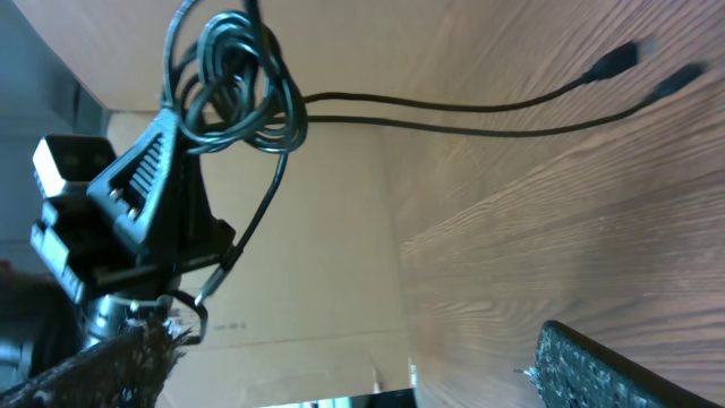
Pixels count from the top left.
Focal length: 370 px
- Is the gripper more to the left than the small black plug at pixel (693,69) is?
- Yes
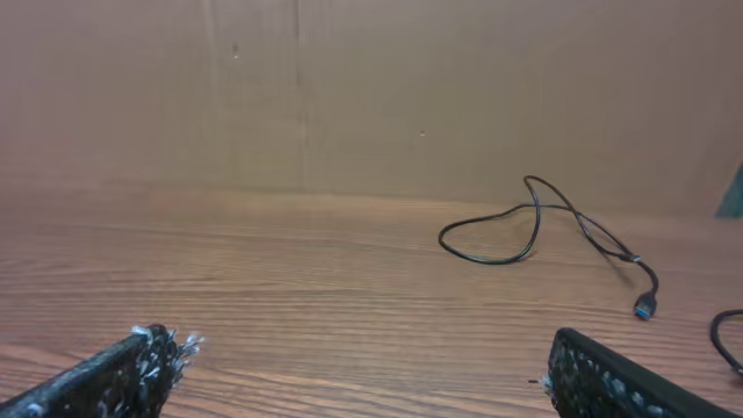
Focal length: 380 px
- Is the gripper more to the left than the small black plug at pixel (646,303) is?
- Yes
